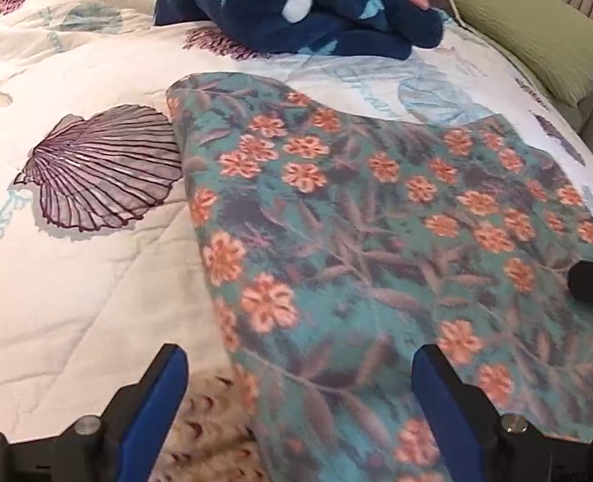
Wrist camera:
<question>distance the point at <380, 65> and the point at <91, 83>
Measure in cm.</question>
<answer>About 24.7 cm.</answer>
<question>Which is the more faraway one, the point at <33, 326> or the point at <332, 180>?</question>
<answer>The point at <332, 180>.</answer>
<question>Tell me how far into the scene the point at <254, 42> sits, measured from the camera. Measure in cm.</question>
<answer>About 26.2 cm.</answer>
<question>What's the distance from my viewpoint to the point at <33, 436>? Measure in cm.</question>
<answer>About 9.8 cm.</answer>
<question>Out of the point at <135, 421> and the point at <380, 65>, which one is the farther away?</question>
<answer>The point at <380, 65>.</answer>
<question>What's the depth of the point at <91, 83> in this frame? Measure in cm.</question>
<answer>About 24.1 cm.</answer>
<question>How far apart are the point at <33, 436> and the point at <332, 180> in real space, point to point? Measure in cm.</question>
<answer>About 17.1 cm.</answer>
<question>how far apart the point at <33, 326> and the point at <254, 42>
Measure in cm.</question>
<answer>About 25.0 cm.</answer>
